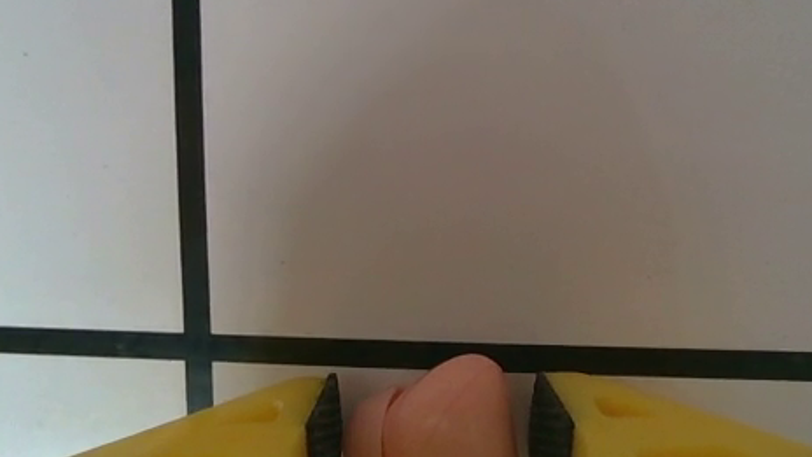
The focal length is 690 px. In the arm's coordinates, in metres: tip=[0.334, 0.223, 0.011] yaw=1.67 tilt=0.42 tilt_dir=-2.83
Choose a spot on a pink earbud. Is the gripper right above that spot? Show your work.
Pink earbud: pixel (441, 429)
Going straight down, the gripper lands at: (438, 411)
Gap right in the image: about 0.001 m
Gap up in the image: about 0.002 m
Image right, in the arm's axes = (cos(yaw), sin(yaw)) = (cos(1.67), sin(1.67)) = (-0.099, 0.995)
Image up, in the arm's axes = (-sin(yaw), cos(yaw)) = (-0.995, -0.099)
Move = gap right * image right + gap up * image up = 0.001 * (-0.099, 0.995) + 0.002 * (-0.995, -0.099) = (-0.002, 0.001) m
Target = tip + move = (0.334, 0.223) + (-0.002, 0.001) = (0.332, 0.224) m
Distance to move = sqrt((-0.002)^2 + 0.001^2) = 0.002 m
Lined up (within 0.02 m)? 0.002 < 0.02, so yes
